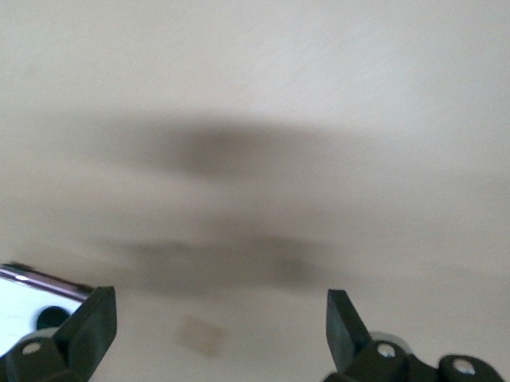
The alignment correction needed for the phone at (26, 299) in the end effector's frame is 13.2 centimetres to the left and 3.4 centimetres down.
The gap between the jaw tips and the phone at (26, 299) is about 15.0 centimetres.
